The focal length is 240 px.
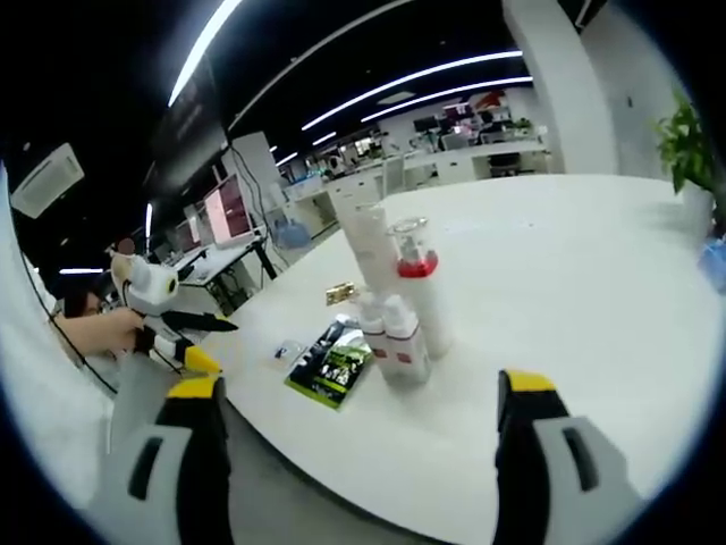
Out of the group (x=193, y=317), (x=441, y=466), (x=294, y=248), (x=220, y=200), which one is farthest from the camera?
(x=294, y=248)

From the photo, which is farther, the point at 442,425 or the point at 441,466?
the point at 442,425

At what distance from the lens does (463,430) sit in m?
0.174

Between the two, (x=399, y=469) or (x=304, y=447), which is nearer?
(x=399, y=469)

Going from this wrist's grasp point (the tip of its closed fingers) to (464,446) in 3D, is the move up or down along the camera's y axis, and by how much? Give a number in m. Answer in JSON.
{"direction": "down", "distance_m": 0.107}

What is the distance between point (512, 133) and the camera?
2482mm

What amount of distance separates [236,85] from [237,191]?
9.934 ft

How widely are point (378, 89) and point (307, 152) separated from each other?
2.364 metres

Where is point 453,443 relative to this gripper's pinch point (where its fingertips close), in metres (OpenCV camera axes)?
(0.075, 0.106, 0.039)

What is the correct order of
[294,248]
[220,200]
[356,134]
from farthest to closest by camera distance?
[356,134] → [294,248] → [220,200]

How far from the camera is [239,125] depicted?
11.729 feet

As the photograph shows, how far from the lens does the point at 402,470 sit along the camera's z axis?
0.160 meters

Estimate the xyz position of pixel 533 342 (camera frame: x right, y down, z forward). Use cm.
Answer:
(20.8, 8.6, 22.1)

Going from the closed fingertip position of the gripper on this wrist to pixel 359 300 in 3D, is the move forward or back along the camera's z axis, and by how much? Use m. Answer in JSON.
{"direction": "forward", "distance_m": 0.105}

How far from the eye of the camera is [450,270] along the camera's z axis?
426 mm

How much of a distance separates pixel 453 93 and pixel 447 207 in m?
5.441

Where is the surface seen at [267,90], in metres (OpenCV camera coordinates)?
(-1.400, -2.701, 2.590)

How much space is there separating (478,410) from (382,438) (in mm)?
101

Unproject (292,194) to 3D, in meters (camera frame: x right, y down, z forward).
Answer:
(-1.130, -1.253, 3.667)

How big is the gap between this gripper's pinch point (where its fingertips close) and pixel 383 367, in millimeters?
142

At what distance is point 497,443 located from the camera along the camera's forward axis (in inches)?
5.75

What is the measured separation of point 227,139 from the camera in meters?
0.491

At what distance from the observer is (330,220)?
4125 mm

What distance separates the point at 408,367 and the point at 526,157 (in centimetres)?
343.9

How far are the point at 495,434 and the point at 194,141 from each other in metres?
0.944

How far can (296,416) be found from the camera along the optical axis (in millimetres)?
257

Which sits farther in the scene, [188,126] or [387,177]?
[387,177]
